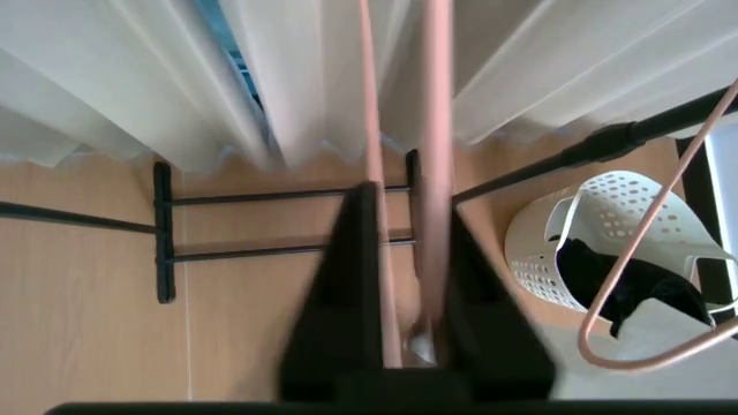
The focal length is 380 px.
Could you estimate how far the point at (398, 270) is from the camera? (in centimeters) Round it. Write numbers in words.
one hundred fourteen centimetres
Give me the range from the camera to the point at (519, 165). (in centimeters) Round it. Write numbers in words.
one hundred twenty-four centimetres
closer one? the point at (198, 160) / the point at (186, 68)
the point at (186, 68)
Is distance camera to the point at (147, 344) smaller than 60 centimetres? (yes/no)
no
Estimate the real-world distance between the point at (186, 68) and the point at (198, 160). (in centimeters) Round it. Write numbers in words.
fifty centimetres
